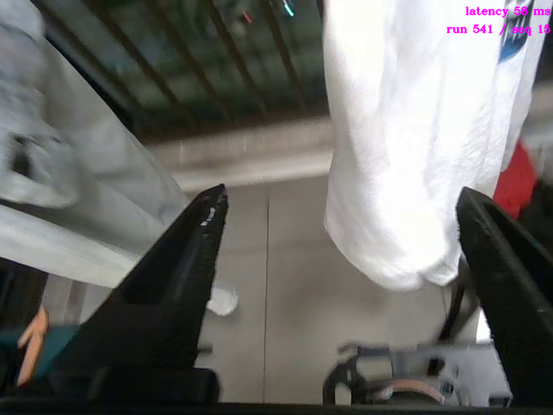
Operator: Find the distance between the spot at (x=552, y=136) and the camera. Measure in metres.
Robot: 1.18 metres.
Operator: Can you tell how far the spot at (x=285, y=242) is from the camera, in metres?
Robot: 1.38 metres.
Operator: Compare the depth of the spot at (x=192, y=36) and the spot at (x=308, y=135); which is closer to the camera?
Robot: The spot at (x=192, y=36).
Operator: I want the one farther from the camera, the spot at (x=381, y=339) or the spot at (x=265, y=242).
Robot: The spot at (x=265, y=242).
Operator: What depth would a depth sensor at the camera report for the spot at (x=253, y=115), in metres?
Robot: 1.33 metres.
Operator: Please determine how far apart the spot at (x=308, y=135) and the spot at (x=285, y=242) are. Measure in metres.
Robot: 0.39 metres.
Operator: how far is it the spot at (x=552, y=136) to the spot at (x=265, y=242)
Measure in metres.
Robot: 1.06 metres.
